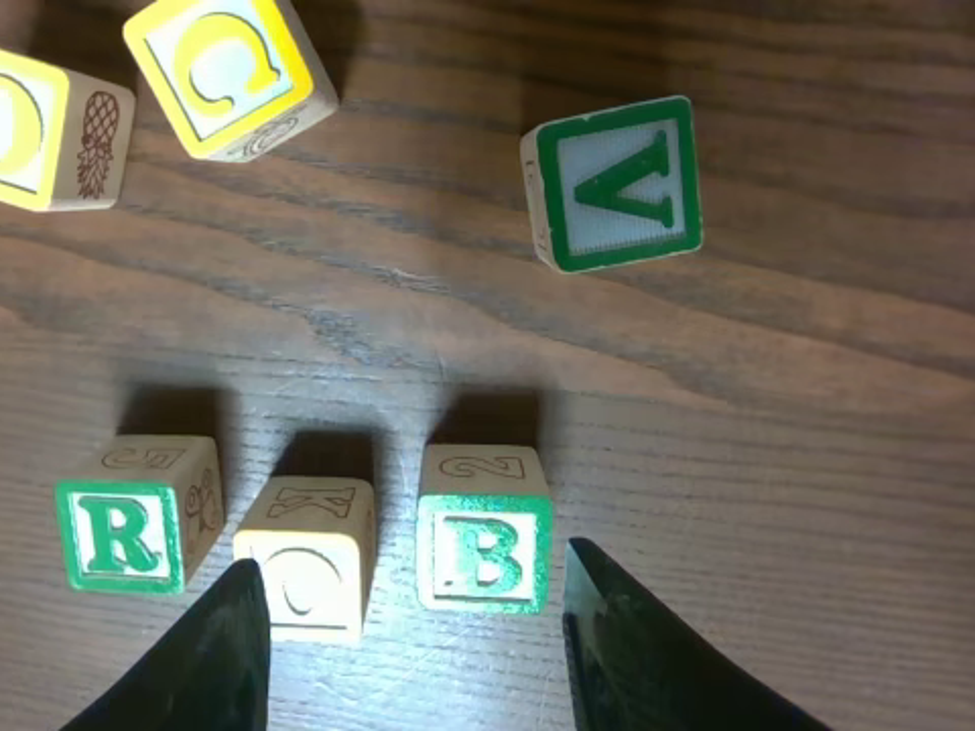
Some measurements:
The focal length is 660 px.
[request] If this photo were rotated a quarter turn clockwise, would the yellow cube located at 25,120 end up above or below the green block located at 612,179? Format: JSON
[reply] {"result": "above"}
[request] If the arm picks up objects in order from the left of the image to the right, which does it grab first, the green block located at 612,179 or the yellow cube located at 25,120? Format: JSON
[reply] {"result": "the yellow cube"}
